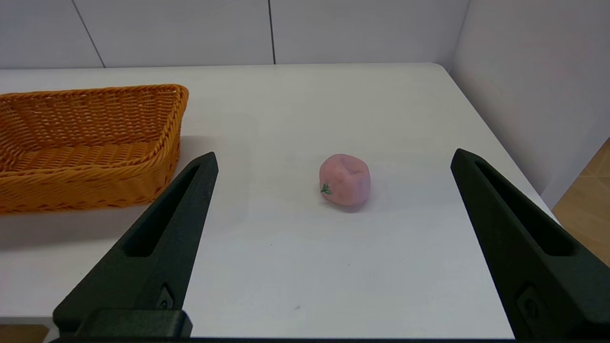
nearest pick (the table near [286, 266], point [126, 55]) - The table near [286, 266].
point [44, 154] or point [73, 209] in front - Point [73, 209].
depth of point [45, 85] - 628 millimeters.
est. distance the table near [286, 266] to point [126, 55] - 595 millimeters.
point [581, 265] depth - 71 millimeters.
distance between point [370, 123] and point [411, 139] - 68 millimeters.
